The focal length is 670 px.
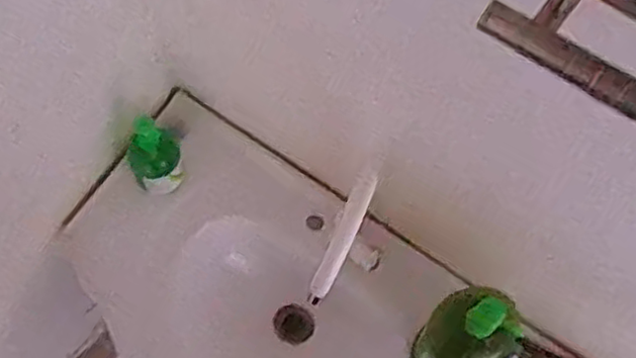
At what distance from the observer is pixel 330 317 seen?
1029mm

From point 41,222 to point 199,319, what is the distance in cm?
29.0

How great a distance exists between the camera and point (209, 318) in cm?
102.0

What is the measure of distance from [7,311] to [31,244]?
124mm

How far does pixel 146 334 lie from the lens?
1.010 meters

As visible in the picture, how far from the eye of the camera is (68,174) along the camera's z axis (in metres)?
1.012

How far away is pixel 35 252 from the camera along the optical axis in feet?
3.360

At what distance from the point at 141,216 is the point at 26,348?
0.319 meters

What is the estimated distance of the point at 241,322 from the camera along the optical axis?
1027mm

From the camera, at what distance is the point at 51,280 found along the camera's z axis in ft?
3.529

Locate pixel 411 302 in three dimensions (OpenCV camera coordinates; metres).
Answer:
(0.137, 0.185, 1.003)

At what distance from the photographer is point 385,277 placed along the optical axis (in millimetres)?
1015

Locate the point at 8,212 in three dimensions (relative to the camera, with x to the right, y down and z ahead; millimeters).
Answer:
(-460, 49, 954)

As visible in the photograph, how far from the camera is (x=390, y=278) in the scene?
1.013 m

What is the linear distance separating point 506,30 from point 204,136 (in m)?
0.719

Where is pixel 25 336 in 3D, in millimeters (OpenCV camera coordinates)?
(-495, 264, 1072)

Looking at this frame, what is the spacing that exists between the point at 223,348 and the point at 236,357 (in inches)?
0.93

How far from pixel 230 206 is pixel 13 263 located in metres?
0.350
